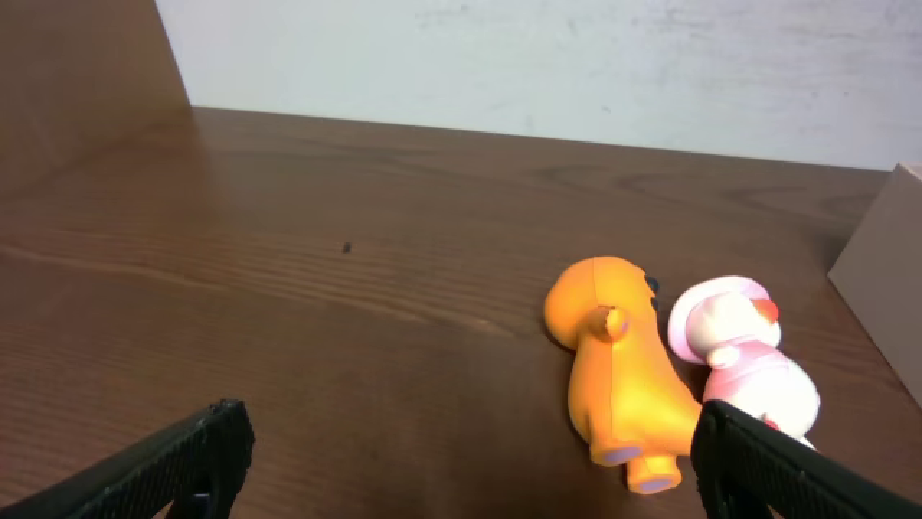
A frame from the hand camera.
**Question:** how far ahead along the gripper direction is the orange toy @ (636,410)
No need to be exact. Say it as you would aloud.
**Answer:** Ten centimetres

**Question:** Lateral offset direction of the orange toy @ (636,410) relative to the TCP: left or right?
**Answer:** Right

